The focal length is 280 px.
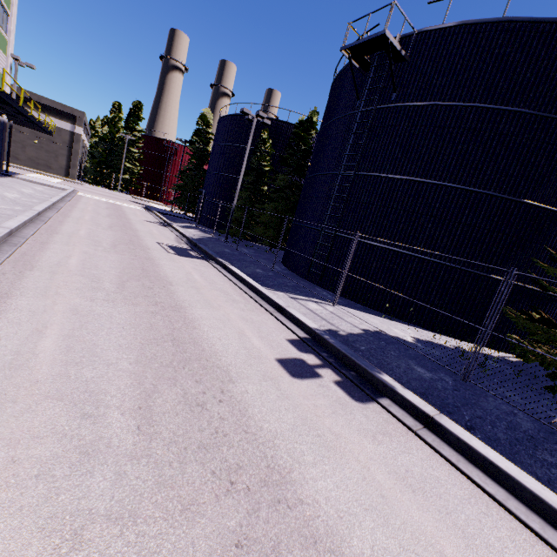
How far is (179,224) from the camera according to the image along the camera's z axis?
2931cm

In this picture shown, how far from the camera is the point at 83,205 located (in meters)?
21.0

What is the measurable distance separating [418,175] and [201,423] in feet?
41.7

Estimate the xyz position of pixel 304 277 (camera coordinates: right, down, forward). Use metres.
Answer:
(1.49, -0.08, 16.12)

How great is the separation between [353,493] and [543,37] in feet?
52.1

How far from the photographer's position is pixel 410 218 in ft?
40.3

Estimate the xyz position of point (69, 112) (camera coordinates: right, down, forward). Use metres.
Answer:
(-33.02, -26.16, 43.94)

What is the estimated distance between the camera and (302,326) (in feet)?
26.2

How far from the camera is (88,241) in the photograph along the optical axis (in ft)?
36.4

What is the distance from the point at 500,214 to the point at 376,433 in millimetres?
11120

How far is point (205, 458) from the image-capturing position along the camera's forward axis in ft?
10.4

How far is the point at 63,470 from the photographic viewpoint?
2611mm

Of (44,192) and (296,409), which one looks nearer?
(296,409)

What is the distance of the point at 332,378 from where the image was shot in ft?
19.1

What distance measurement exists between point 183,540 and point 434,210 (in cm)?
1306

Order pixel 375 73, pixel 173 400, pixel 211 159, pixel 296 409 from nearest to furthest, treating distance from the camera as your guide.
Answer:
pixel 173 400, pixel 296 409, pixel 375 73, pixel 211 159

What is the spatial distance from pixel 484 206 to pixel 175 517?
44.7 ft

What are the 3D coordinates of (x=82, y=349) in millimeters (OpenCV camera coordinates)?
(-3119, 1127, 4426)

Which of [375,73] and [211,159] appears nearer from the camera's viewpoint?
[375,73]

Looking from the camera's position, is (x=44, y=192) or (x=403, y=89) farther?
(x=44, y=192)

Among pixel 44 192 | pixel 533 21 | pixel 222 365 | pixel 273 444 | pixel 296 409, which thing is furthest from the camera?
pixel 44 192

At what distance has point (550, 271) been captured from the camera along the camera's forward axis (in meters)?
8.41

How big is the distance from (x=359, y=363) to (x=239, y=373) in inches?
111
